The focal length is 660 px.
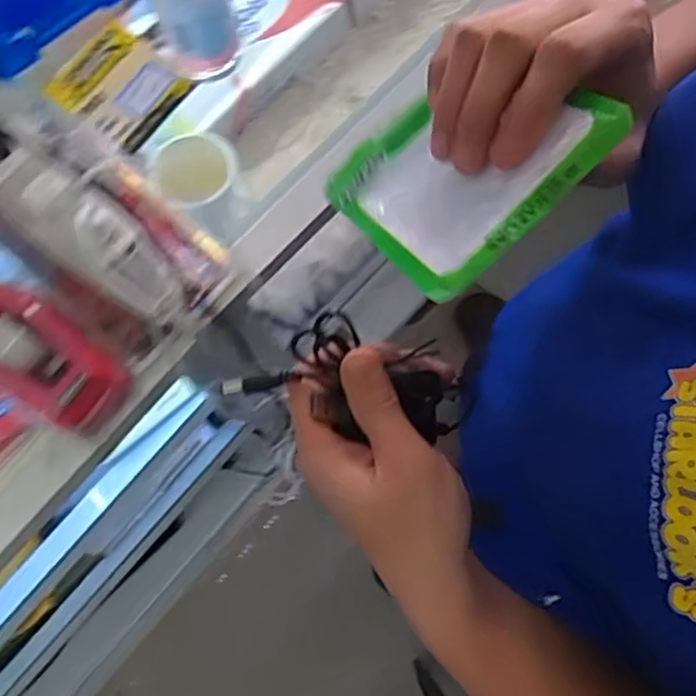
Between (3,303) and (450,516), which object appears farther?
(3,303)

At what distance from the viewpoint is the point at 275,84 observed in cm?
69.2

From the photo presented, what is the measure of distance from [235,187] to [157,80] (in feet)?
0.530

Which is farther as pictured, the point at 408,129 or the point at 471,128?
the point at 408,129

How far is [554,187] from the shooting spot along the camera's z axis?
0.827 feet

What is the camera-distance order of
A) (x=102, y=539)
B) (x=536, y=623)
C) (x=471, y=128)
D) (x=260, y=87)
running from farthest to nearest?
(x=102, y=539), (x=260, y=87), (x=536, y=623), (x=471, y=128)

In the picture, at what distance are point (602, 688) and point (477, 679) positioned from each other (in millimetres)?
55

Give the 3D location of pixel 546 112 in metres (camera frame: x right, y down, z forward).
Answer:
(0.079, -0.094, 0.260)

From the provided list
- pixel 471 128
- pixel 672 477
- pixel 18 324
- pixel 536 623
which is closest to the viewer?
pixel 672 477

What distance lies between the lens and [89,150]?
0.430m

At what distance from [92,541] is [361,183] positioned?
2.331 feet

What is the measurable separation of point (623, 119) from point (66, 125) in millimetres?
354

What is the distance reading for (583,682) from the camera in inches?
11.46

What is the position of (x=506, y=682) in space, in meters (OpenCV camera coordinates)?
(0.070, 0.149, 0.292)

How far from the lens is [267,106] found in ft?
2.286

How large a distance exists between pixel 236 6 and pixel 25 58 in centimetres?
31.2

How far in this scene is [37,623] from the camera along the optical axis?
2.788ft

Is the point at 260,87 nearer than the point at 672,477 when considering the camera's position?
No

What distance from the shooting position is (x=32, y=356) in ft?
1.235

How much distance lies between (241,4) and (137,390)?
1.604 feet

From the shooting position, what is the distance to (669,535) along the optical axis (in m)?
0.229

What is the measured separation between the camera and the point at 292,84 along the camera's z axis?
0.699 meters

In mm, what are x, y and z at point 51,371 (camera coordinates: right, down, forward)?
(-183, 14, 405)
